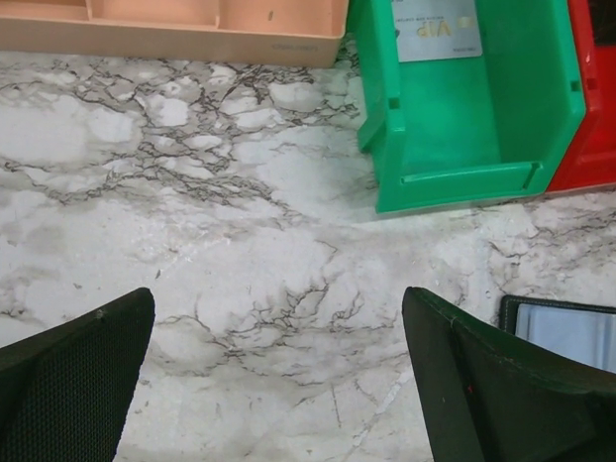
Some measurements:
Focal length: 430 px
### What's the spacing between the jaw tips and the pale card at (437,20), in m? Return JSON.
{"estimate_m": 0.284}

